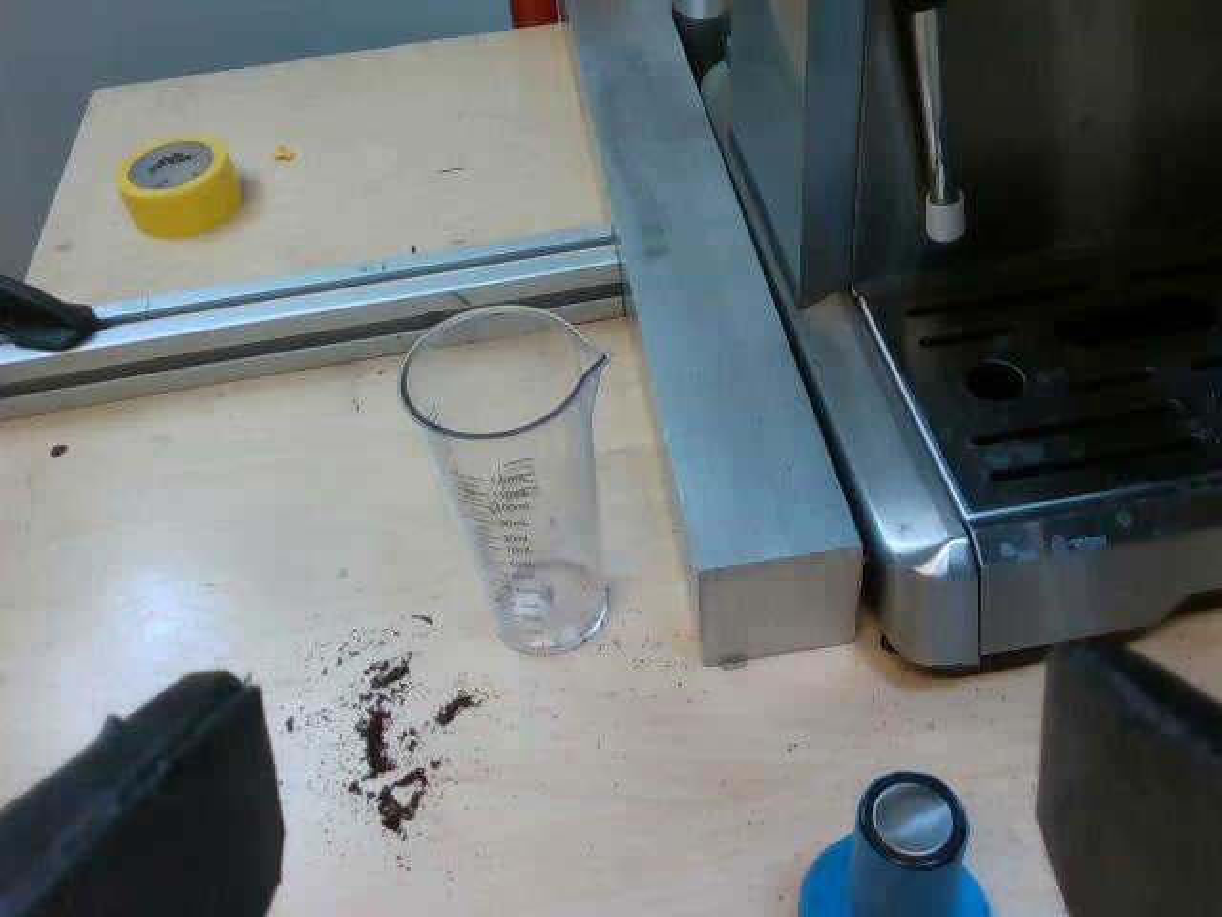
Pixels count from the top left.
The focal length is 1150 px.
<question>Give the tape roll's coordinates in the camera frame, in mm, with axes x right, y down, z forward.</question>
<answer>-215, -143, 563</answer>
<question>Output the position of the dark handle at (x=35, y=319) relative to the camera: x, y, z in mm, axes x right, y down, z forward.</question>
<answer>-246, -70, 487</answer>
